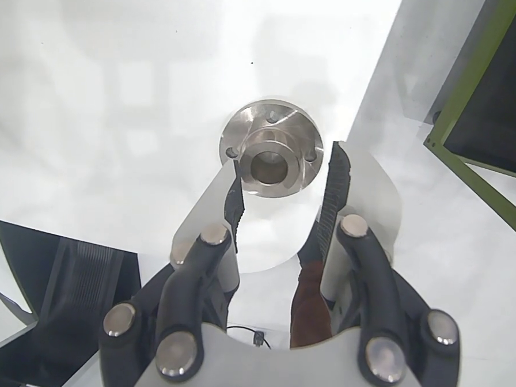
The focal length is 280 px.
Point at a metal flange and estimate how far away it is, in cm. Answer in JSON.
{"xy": [272, 149], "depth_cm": 13.4}
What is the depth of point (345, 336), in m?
0.06
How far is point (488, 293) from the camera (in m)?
1.10
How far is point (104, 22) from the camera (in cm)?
12.7
